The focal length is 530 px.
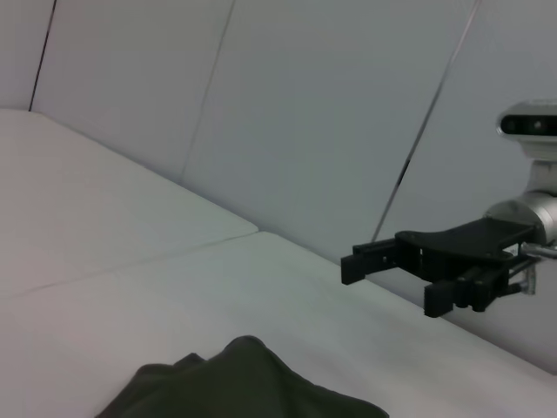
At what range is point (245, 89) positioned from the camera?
0.929 meters

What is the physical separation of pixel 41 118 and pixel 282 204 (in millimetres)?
537

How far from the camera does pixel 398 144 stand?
2.730 feet

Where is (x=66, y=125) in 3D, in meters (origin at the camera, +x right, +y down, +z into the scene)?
(-0.422, -0.178, 1.093)

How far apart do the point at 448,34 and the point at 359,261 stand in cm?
50.6

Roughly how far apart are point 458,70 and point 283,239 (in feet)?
1.255

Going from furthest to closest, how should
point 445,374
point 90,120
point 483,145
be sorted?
1. point 90,120
2. point 483,145
3. point 445,374

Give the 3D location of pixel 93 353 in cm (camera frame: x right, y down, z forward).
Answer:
(-14.6, 11.5, 43.4)

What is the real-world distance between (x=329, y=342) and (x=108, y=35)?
29.59 inches

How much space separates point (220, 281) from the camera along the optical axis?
0.657 meters

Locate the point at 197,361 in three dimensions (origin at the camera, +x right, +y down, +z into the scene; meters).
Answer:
(-0.064, 0.128, 0.457)

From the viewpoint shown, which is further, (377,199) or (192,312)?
(377,199)

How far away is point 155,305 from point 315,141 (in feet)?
1.469

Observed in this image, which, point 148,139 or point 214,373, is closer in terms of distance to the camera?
point 214,373

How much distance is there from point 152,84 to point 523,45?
2.069 ft

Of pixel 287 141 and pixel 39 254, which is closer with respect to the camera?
pixel 39 254

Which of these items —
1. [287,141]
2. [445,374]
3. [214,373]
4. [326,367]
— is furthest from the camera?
[287,141]

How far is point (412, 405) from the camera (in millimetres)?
539

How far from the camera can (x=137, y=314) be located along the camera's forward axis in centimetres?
51.4

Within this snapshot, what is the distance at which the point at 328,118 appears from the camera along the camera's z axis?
87.4cm

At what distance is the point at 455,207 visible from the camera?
80.8 cm

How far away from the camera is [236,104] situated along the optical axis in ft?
3.081

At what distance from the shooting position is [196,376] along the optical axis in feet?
1.418
